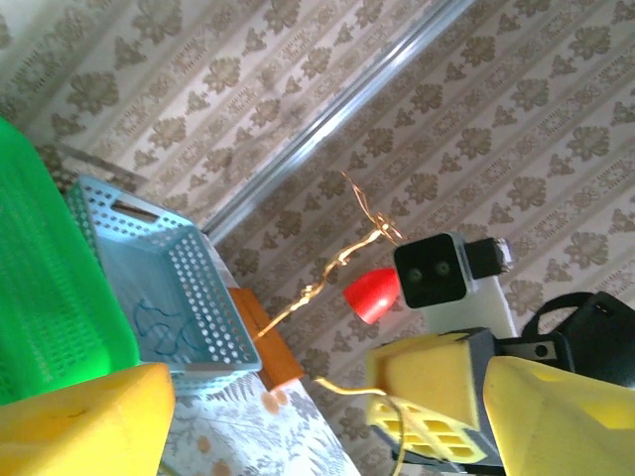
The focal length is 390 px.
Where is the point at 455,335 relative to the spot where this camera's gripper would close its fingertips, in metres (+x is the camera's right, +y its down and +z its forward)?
(0.062, 0.012, 0.089)

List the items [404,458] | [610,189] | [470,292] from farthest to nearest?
1. [610,189]
2. [470,292]
3. [404,458]

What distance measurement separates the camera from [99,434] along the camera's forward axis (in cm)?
6.7

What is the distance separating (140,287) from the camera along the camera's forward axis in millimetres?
565

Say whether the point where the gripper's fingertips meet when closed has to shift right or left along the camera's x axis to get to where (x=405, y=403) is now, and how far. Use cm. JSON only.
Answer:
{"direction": "right", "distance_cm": 3.0}

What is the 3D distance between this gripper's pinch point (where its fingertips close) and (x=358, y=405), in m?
0.745

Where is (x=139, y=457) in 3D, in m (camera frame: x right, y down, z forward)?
(-0.038, 0.046, 0.080)

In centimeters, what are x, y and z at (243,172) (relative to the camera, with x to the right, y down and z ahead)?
(-17.3, -14.9, 86.6)

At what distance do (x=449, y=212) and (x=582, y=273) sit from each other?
25.1cm

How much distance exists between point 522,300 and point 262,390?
48.8cm

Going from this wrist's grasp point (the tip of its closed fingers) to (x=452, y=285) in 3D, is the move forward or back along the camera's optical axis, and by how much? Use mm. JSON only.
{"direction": "forward", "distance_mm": 130}

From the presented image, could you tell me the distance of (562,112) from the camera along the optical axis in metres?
0.718

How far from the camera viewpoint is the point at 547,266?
694 millimetres

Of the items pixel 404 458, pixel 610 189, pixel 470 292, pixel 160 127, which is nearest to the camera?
pixel 404 458

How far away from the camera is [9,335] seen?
362 millimetres

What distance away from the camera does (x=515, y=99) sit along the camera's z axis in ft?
2.462

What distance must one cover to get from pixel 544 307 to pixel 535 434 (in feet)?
0.745

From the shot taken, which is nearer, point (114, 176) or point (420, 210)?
point (114, 176)

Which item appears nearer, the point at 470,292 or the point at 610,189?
the point at 470,292

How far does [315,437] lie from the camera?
656 mm

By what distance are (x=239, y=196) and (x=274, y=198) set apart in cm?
8.2

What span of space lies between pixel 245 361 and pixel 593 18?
34.21 inches

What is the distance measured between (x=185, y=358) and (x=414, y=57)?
0.746m

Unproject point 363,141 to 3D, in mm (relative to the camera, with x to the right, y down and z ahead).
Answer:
(94, -214, 850)

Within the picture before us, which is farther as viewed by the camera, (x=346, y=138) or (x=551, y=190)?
(x=346, y=138)

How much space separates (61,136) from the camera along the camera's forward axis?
0.538 m

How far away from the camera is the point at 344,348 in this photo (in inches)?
31.48
